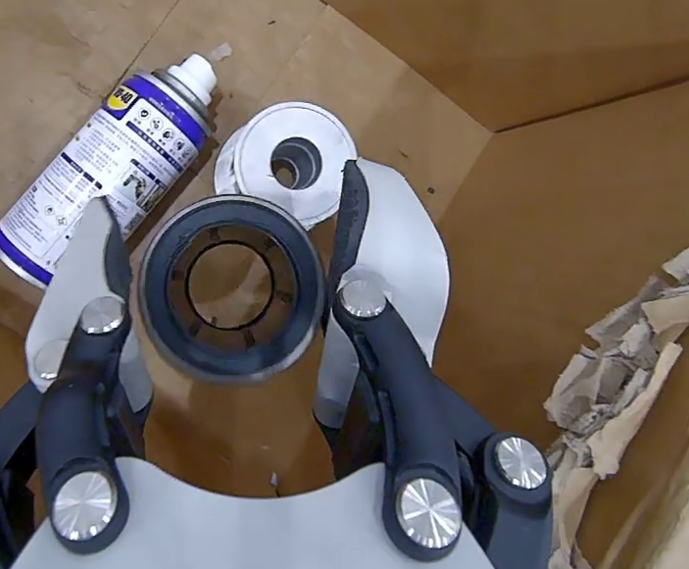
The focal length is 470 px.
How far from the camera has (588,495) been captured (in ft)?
0.405

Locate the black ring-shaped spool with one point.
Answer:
[230, 296]

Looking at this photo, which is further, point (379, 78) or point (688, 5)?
point (379, 78)

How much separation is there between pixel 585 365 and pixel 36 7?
0.842 feet

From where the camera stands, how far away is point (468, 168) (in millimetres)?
261

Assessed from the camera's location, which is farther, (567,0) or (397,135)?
(397,135)

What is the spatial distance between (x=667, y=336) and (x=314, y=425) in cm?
17.2

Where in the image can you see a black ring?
(164, 292)

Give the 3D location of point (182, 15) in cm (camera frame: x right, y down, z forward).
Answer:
(-8.0, -13.0, 20.4)

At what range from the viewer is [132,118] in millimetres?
162

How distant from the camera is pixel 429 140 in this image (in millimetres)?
252

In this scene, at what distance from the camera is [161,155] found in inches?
6.68

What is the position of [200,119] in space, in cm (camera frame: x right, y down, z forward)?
(-5.9, -6.5, 17.8)

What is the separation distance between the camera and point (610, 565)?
0.118 metres

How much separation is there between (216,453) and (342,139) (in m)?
0.167

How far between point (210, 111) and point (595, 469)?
199mm

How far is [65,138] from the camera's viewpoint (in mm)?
199

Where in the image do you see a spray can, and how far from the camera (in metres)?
[106,163], 0.161 metres

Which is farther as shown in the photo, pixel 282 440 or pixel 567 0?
pixel 282 440

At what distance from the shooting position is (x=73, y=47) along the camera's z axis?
0.192m

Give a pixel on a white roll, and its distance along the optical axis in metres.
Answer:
(264, 146), 0.160 metres
